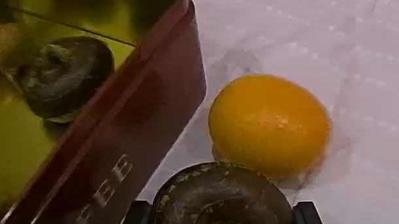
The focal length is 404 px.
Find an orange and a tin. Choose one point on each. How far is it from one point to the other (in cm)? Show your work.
Orange: at (269, 122), depth ≈ 12.7 cm
Tin: at (108, 137), depth ≈ 11.8 cm
Difference in the image plane ≈ 4.9 cm
Depth difference = 12.7 - 11.8 = 0.9 cm
Straight-line distance = sqrt(difference in the image plane^2 + depth difference^2) = sqrt(4.9^2 + 0.9^2) = 5.0 cm
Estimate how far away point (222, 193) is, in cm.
10.6
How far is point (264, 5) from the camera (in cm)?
21.0
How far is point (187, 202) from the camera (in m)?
0.105
